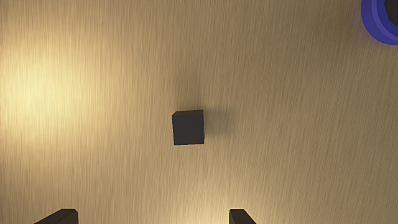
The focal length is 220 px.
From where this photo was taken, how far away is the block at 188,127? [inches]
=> 9.8 inches.
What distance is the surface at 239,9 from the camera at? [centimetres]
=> 26.2 centimetres.
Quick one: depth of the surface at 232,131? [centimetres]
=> 28.4 centimetres.
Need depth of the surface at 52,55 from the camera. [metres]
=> 0.278 metres.
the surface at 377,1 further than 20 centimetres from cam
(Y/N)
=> Y.
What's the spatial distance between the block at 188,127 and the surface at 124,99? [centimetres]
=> 9.5 centimetres.
